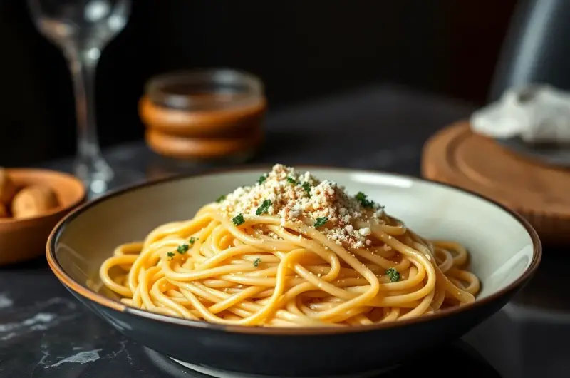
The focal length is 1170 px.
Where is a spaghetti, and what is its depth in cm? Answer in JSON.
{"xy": [291, 262], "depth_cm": 55.8}
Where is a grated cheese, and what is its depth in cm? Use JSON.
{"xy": [305, 204], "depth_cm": 56.9}
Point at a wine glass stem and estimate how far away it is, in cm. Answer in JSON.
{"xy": [87, 118], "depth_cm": 87.1}
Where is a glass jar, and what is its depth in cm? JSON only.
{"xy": [204, 115], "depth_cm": 85.7}
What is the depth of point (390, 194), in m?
0.657
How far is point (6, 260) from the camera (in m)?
0.655
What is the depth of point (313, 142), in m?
0.942
